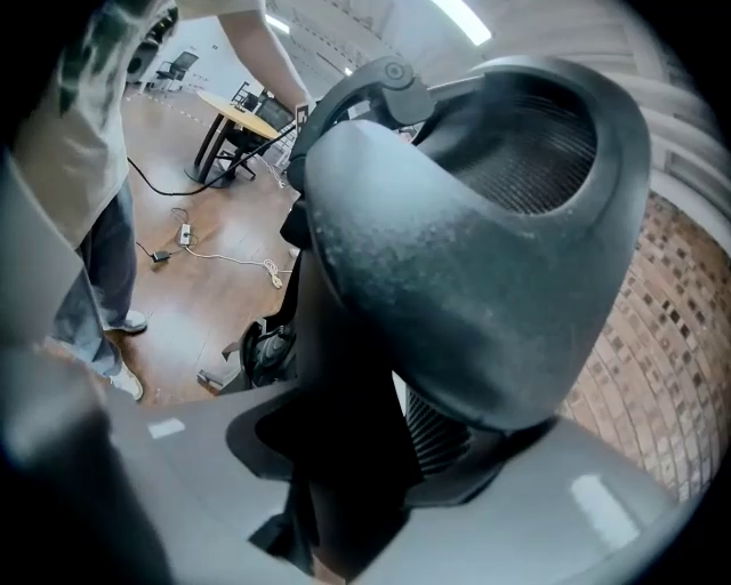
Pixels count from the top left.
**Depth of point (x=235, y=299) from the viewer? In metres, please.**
0.96 m

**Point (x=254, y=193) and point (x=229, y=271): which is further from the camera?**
point (x=254, y=193)

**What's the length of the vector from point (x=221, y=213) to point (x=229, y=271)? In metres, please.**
0.68 m

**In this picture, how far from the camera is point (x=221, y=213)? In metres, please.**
1.19 m

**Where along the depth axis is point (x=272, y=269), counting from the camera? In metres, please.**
1.35 m

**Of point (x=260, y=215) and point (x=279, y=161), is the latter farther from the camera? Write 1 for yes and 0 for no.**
1

